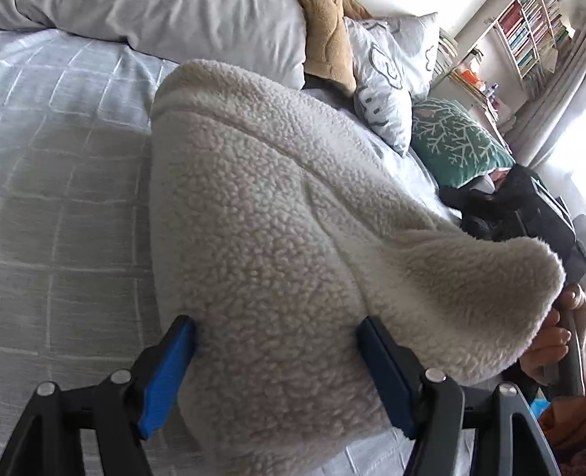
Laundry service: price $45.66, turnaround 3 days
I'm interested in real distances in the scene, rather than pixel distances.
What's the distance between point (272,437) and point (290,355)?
1.4 inches
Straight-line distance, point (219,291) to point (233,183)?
2.3 inches
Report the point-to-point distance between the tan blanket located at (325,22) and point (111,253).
19.7 inches
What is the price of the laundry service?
The laundry service costs $45.66.
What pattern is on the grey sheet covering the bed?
The sheet has a grid of thin, pale lines.
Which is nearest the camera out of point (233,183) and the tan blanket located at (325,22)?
Point (233,183)
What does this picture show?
A fuzzy, greyish-beige piece of fabric is spread over a bed, with a hand holding a black gripper device at the right and a cluttered shelf in the background.
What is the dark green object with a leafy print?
A pillow
